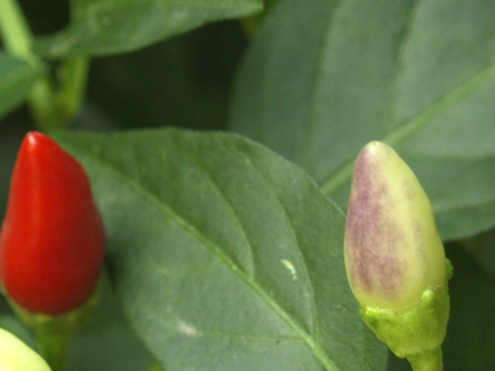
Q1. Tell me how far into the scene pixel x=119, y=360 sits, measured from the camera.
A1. 27.4 centimeters.

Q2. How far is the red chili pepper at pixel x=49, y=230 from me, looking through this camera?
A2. 18.3 centimeters.

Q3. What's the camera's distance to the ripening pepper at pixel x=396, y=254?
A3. 15.4 centimeters.

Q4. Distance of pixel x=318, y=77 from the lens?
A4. 22.0 centimeters.

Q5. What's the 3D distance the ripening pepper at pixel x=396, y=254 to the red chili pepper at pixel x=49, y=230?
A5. 5.1 centimeters.

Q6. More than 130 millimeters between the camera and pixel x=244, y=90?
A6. Yes.

